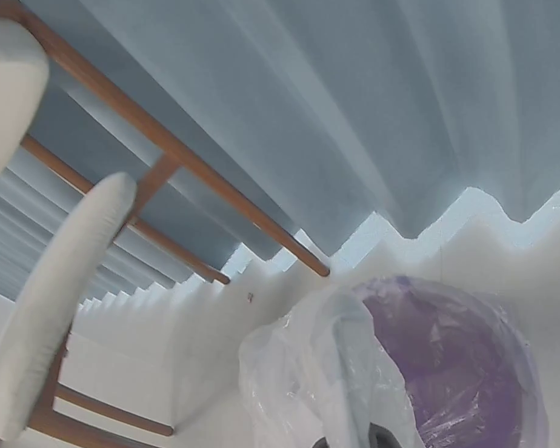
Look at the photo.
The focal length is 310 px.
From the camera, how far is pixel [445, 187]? I'd say 53.7 centimetres.
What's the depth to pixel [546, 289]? 36.2 centimetres from the camera.
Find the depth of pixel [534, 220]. Maybe 44.4 centimetres.
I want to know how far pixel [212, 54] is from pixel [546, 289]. My estimate is 60.6 centimetres.
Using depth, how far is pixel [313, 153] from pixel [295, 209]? Somewhere around 11.2 centimetres.
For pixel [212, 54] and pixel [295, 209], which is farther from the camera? Looks like pixel [295, 209].
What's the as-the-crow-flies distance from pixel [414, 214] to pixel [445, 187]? Around 7.9 centimetres, point to point.
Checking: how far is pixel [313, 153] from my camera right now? Depth: 57.1 centimetres.
